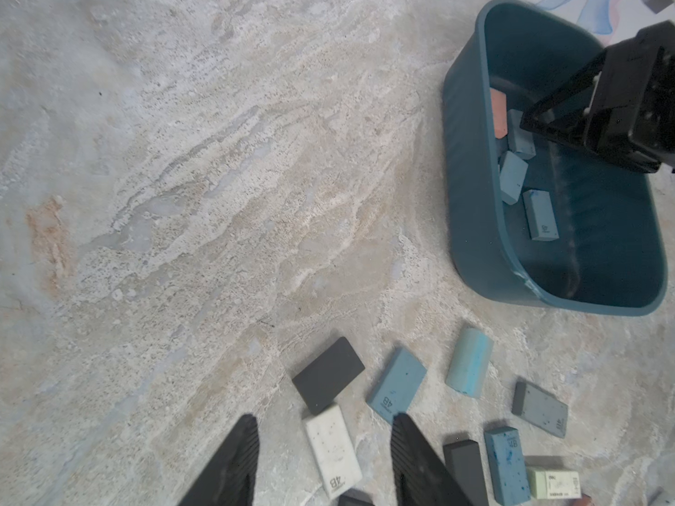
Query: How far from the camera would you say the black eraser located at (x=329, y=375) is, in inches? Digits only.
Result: 8.0
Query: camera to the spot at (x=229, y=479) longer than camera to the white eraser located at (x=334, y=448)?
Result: No
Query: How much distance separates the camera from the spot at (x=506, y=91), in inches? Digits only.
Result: 12.9
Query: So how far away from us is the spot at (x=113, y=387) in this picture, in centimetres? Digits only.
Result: 17.1
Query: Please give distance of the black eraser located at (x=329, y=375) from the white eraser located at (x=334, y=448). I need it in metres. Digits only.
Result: 0.041
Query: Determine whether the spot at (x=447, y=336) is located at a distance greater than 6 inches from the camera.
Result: Yes
